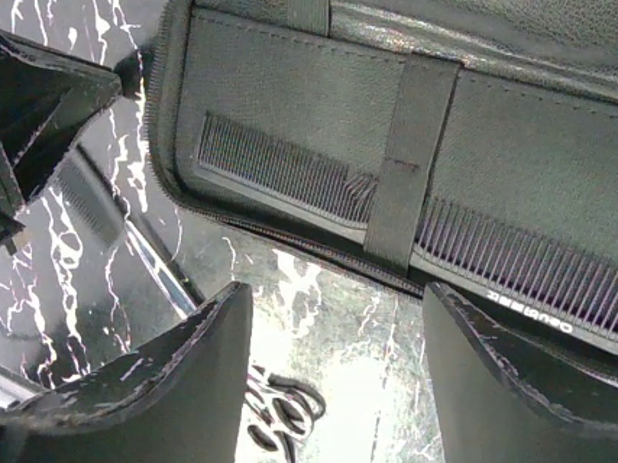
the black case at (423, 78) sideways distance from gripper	Right by 3 centimetres
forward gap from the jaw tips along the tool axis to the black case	8 centimetres
